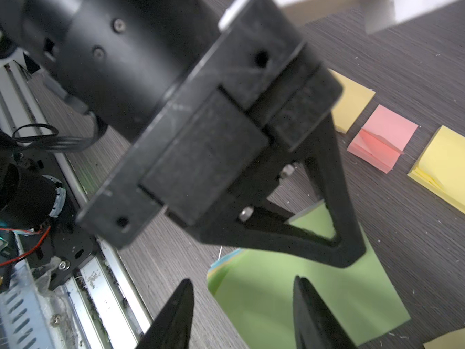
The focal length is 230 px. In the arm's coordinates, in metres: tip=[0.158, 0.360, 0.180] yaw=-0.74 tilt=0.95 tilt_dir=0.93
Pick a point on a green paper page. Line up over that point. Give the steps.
Green paper page: pixel (251, 278)
Where the gripper would land: (253, 288)
Error right in the image ≈ -0.001 m
Error up in the image ≈ 0.004 m
Image right, in the arm's axes = (cos(yaw), sin(yaw)) = (cos(-0.74), sin(-0.74)) = (0.738, -0.674)
Image up, in the arm's axes = (-sin(yaw), cos(yaw)) = (0.674, 0.738)
Move = error right × image right + error up × image up = -0.001 × (0.738, -0.674) + 0.004 × (0.674, 0.738) = (0.002, 0.004) m
Target = tip + move = (0.158, 0.360) + (0.002, 0.004) = (0.160, 0.364) m
Distance to move = √(0.002² + 0.004²) = 0.004 m
Lined up before moving (within 0.02 m)? 0.004 < 0.02, so yes
